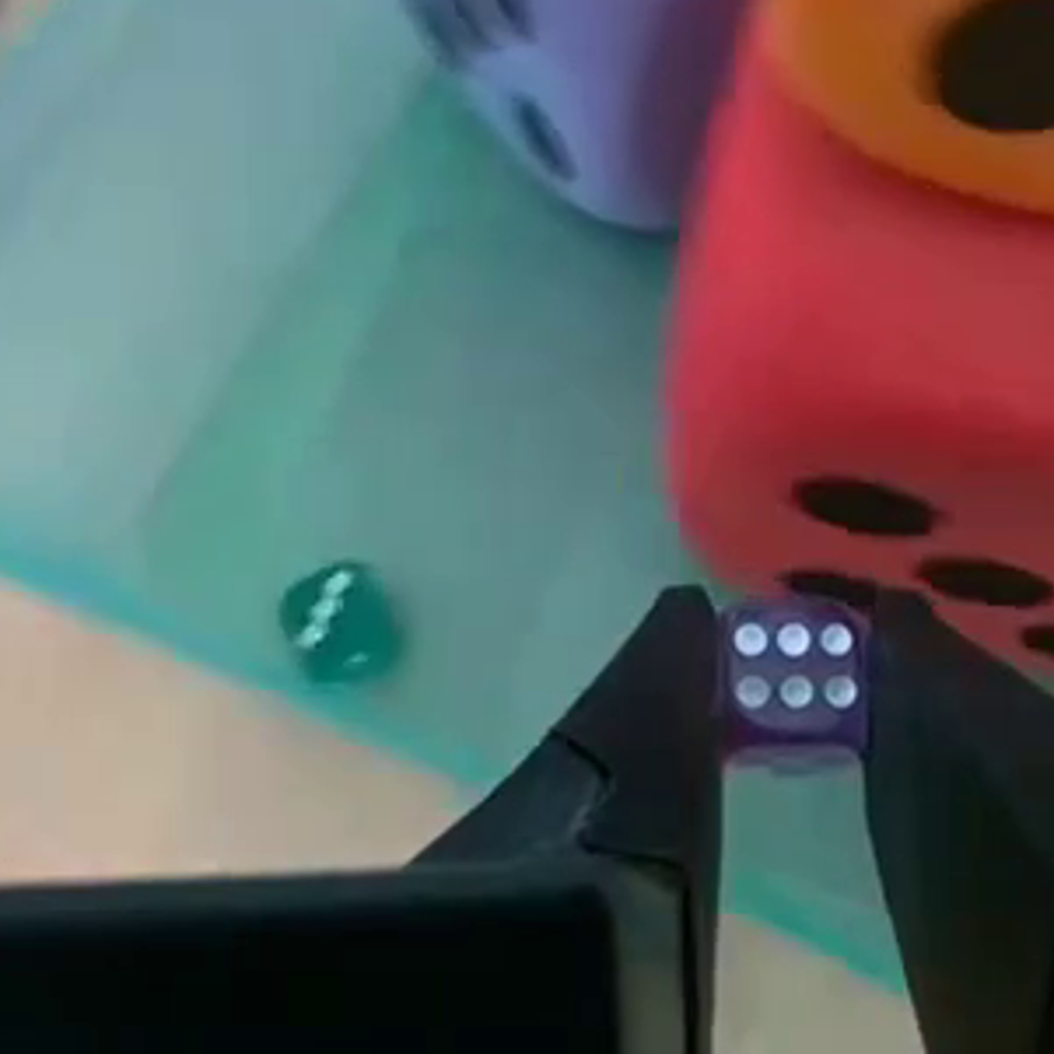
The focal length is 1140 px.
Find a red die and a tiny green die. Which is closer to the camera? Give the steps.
Red die: at (1031, 425), depth ≈ 10.8 cm
Tiny green die: at (337, 625), depth ≈ 18.2 cm
Compare the depths: 10.8 < 18.2
Answer: red die
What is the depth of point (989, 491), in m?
0.117
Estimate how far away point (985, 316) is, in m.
0.107
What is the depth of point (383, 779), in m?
0.176
